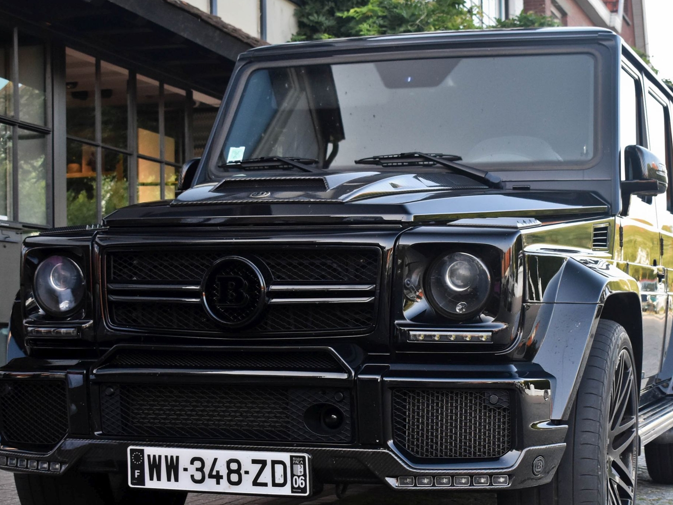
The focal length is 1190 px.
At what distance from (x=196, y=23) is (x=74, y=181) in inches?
70.7

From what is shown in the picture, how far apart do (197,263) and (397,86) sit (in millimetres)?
1746

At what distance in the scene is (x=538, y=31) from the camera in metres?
5.36

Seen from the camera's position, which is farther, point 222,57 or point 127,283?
point 222,57

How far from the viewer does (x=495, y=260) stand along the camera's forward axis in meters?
3.72

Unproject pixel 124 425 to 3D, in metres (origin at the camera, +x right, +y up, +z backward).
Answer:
(-0.71, -0.58, -3.98)

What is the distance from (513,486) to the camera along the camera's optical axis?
3.65 meters

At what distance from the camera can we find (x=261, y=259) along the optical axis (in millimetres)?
3911

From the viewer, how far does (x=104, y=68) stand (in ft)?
36.4

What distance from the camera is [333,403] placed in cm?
374

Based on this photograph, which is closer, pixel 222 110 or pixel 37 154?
pixel 222 110

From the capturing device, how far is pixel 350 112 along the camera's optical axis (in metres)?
5.35

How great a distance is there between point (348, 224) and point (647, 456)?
412 cm

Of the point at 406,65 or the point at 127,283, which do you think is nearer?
the point at 127,283

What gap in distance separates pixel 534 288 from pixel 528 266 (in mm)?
77

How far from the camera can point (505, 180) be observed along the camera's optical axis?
4.92 m

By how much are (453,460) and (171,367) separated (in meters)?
0.98

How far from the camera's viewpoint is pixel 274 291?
3869 mm

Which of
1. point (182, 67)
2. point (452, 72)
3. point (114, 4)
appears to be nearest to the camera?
point (452, 72)

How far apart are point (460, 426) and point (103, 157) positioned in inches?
316

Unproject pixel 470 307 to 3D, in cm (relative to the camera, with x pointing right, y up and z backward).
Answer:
(42, -17, -374)

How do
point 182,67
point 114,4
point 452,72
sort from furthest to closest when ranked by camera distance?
point 182,67, point 114,4, point 452,72

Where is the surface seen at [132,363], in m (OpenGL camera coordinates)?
(-0.69, -0.37, -4.00)
